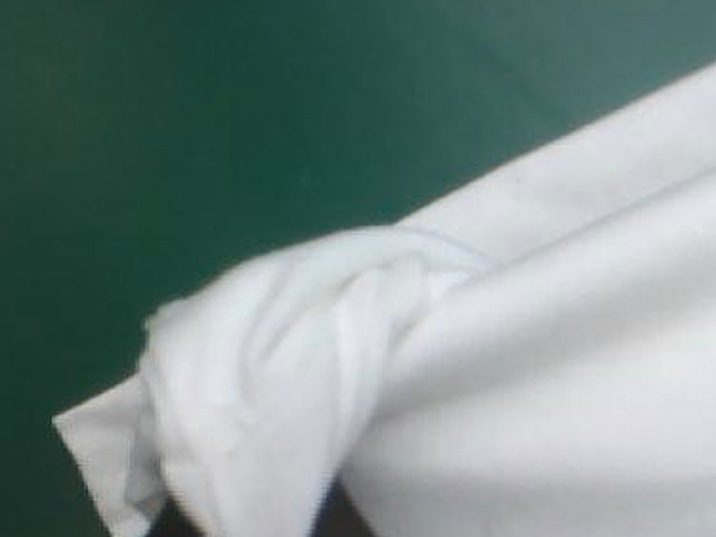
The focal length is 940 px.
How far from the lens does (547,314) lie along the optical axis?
0.128 metres

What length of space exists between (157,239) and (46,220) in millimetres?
23

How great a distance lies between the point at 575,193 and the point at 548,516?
44 mm

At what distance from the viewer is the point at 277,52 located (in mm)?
159

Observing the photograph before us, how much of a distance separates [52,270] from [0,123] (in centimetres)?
3.0

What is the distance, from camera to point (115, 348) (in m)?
0.164

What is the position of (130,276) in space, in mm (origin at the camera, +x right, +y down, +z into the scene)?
(-40, 1, 164)

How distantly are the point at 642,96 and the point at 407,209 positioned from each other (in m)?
0.038

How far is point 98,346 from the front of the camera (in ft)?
0.542

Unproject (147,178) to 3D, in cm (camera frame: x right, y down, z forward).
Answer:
(-3.7, -1.6, 16.4)

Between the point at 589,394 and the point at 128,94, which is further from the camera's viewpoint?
the point at 128,94

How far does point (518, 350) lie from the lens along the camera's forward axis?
0.419 feet

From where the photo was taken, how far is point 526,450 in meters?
0.126

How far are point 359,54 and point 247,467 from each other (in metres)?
0.081

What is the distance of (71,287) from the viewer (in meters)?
0.167

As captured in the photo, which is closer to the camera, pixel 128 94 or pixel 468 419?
pixel 468 419

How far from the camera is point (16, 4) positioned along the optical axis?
0.172m

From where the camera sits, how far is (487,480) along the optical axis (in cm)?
12.6

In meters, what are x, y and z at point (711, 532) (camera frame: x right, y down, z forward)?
(0.044, 0.033, 0.124)

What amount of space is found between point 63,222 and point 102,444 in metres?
0.041

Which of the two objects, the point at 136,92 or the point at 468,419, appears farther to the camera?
the point at 136,92
